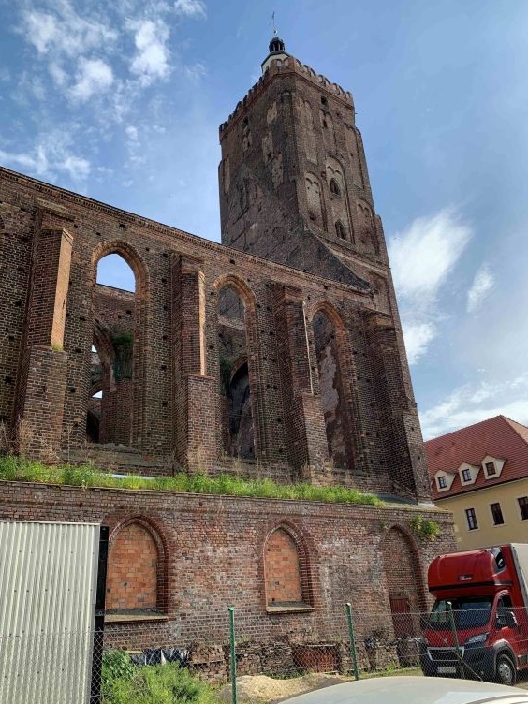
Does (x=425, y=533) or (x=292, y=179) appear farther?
(x=292, y=179)

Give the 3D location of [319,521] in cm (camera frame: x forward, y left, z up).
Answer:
(1356, -132, -402)

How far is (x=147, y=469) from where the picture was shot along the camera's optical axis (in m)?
13.6

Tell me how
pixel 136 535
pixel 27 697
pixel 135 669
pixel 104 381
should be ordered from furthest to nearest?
1. pixel 104 381
2. pixel 136 535
3. pixel 135 669
4. pixel 27 697

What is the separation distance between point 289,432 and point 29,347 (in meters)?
7.48

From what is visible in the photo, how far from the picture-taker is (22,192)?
14.7 metres

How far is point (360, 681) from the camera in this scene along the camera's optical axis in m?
3.17

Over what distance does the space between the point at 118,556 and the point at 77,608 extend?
3.40 m

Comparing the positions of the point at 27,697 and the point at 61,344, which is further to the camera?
the point at 61,344

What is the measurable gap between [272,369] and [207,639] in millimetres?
8203

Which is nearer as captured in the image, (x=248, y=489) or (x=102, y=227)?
(x=248, y=489)

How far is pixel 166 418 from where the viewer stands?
14588 mm

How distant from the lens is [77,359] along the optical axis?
13.6 meters

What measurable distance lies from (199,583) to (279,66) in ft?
88.7

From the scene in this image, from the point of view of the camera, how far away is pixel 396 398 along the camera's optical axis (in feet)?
61.6

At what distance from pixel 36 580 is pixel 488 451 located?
25.6 m

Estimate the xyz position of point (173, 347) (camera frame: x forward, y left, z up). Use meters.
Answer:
(15.40, 2.43, 0.11)

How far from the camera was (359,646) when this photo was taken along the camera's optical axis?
41.4 ft

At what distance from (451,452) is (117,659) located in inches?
1007

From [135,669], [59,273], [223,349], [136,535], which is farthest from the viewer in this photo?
[223,349]

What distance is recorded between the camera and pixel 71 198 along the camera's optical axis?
1540 cm

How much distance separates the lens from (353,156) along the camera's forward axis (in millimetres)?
30084

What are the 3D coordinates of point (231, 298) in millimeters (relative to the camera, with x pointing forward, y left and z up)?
(27470, 1545, 2574)
